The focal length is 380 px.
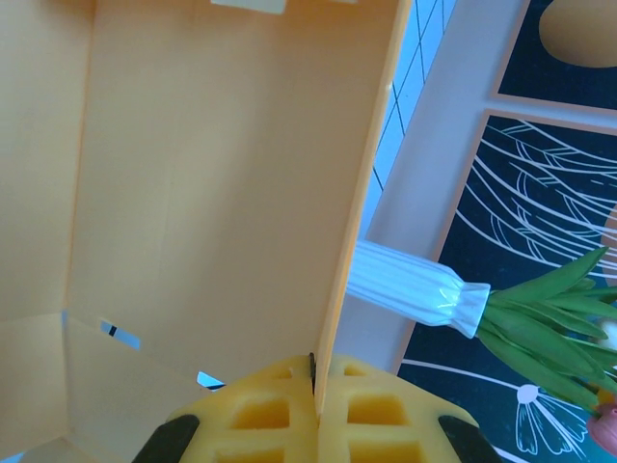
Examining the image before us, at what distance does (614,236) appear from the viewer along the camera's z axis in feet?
1.725

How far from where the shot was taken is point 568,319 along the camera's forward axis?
0.307m

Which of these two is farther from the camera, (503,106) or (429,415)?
(503,106)

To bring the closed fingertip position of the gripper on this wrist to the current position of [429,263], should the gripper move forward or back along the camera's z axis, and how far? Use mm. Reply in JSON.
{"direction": "forward", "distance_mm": 265}

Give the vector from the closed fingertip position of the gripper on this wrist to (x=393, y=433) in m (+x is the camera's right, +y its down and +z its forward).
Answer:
(0.011, -0.004, -0.035)

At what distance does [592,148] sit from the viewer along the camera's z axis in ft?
1.851

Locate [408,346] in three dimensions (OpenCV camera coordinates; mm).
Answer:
(150, 166, 569)

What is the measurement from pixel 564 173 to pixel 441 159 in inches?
7.06

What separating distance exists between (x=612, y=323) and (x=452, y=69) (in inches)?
20.11

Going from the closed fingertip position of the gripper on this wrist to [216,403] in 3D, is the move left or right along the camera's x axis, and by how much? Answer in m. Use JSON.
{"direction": "left", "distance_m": 0.018}

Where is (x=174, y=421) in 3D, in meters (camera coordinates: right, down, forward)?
(-0.022, 0.030, 0.062)

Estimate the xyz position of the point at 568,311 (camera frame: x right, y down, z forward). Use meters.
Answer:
(0.215, 0.062, 0.311)

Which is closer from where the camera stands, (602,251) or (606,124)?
(602,251)

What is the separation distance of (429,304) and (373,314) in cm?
26.1

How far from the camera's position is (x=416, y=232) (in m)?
0.611

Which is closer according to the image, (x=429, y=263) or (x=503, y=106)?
(x=429, y=263)

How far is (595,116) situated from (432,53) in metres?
0.266

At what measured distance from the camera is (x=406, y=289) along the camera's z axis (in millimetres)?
350

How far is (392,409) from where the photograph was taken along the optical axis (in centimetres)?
6.9

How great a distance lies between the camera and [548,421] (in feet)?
1.616

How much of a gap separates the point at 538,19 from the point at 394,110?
1.148 feet

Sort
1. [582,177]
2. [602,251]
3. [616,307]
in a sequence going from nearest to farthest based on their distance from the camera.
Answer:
[602,251] < [616,307] < [582,177]

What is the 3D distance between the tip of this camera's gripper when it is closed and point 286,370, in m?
0.016

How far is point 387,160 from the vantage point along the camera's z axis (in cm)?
57.5

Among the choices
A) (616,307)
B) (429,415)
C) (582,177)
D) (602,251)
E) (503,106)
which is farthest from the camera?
(503,106)

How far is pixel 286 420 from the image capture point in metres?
0.068

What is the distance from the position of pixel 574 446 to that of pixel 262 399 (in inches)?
23.06
